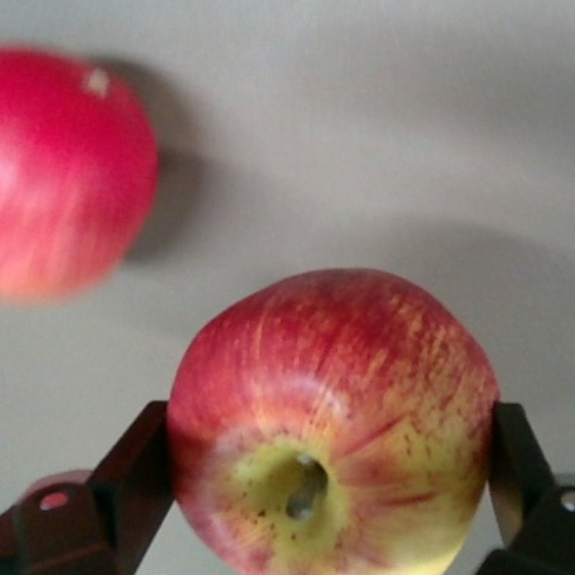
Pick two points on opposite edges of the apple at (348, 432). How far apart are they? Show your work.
Physical span ≈ 6.7 cm
Endpoints: (168, 432), (489, 432)
Span in the image = 489 − 168 = 321 px
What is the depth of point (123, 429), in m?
0.271
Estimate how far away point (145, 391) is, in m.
0.265
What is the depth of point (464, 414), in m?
0.126
